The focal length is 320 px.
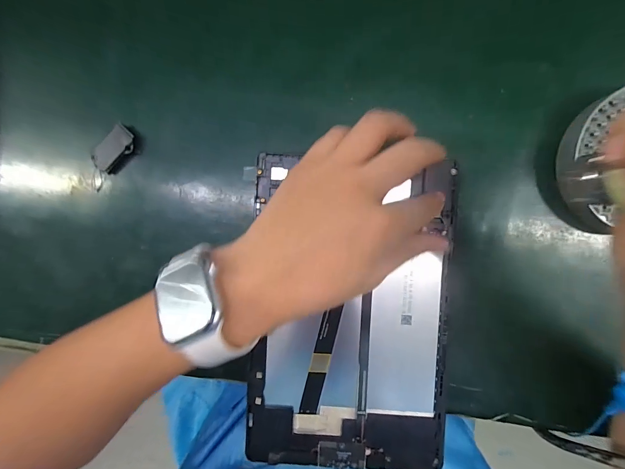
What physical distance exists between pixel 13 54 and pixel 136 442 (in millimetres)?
1179

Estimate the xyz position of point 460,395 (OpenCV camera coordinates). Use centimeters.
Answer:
(12.5, 13.5, 27.0)

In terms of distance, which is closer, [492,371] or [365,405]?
[365,405]

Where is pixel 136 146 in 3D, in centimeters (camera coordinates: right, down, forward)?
(-14.8, -7.4, 27.0)

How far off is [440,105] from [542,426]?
27.9 cm

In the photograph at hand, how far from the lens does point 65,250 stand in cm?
27.4

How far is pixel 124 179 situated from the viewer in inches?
10.81

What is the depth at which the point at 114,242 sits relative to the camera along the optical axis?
10.88 inches

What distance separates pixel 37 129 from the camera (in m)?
0.268

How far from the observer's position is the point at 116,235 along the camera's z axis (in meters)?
0.276

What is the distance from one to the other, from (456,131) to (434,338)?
0.548 ft

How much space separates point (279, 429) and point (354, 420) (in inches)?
2.37

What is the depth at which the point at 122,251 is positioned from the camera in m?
0.280

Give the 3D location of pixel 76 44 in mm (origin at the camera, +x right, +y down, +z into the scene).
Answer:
(-199, -161, 271)

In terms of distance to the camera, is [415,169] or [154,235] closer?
[415,169]

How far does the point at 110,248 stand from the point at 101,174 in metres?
0.063

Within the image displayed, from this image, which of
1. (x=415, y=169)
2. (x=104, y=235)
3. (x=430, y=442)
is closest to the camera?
(x=415, y=169)

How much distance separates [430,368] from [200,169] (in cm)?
24.6

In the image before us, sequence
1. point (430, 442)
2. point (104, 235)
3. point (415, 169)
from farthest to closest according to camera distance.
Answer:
point (104, 235) > point (430, 442) > point (415, 169)

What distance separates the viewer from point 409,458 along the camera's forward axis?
0.245 metres

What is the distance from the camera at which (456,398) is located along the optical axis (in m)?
0.269

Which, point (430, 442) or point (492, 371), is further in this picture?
point (492, 371)

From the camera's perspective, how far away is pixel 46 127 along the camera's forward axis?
0.880 ft
